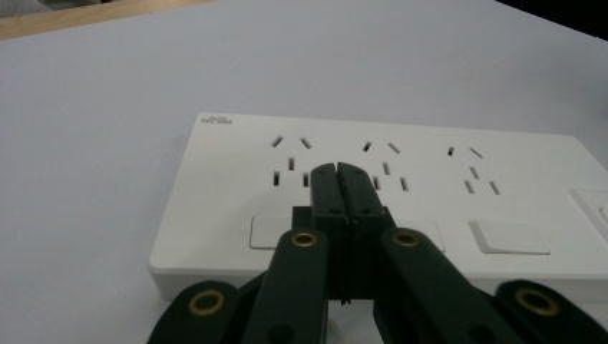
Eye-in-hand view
How far back is pixel 324,96 relative to pixel 145,234, as seen by the camera in cm? Answer in a sentence.
=> From the camera, pixel 324,96 is more distant than pixel 145,234 by 8.5 centimeters.
Can you tell how far pixel 144,261 is from the camera in cm? Answer in a sentence.
=> The estimated depth of pixel 144,261 from the camera is 12.8 centimeters.
Estimate how far from the lens pixel 382,103 is. [cm] Answer in a sentence.
=> Seen from the camera, pixel 382,103 lies at a depth of 22.3 centimeters.
